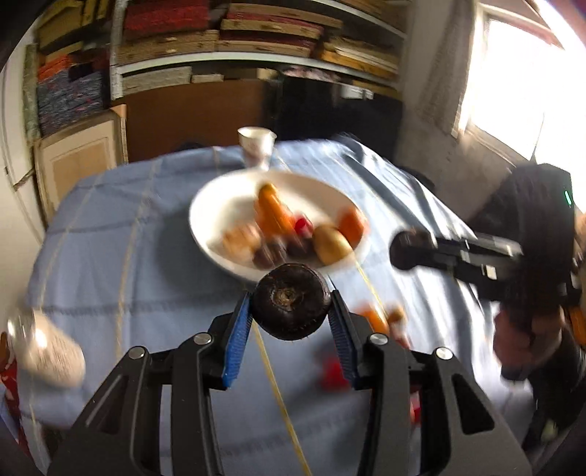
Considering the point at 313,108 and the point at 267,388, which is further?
the point at 313,108

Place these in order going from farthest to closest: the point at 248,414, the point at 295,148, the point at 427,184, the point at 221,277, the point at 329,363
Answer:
the point at 427,184
the point at 295,148
the point at 221,277
the point at 329,363
the point at 248,414

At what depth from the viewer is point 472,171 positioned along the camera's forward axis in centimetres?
106.7

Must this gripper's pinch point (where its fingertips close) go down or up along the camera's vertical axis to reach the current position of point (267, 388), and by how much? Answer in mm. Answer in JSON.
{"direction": "down", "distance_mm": 102}

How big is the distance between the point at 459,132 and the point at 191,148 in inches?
65.72

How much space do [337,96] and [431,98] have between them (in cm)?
70.6

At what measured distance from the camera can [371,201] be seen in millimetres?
447

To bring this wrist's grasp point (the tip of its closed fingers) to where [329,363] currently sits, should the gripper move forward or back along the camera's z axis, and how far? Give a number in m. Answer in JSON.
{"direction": "forward", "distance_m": 0.073}

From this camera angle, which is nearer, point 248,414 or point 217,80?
point 248,414

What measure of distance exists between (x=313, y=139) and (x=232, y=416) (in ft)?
4.571

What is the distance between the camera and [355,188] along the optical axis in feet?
1.569

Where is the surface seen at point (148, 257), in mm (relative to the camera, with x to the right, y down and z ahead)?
(-193, 22, 265)

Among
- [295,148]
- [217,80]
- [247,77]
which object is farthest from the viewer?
[247,77]

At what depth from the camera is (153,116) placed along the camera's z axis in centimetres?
89.8

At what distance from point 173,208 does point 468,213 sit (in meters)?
1.616

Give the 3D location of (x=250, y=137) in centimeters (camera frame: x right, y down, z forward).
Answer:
(-8.0, -21.3, 42.1)

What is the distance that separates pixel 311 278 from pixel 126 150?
1266mm

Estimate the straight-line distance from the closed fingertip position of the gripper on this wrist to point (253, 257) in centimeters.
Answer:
14.2

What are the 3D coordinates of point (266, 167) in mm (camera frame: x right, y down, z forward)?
(-55, -168, 495)

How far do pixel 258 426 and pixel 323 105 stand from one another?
1.417 m

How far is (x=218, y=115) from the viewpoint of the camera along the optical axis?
1.060 m

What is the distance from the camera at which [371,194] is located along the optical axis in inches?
18.59

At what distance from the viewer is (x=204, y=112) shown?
101.8cm

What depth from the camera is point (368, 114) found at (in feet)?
4.227

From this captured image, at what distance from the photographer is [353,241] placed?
294 millimetres

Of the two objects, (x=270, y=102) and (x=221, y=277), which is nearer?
(x=221, y=277)

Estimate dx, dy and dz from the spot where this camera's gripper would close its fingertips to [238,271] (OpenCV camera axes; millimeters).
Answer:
(-54, -3, 101)
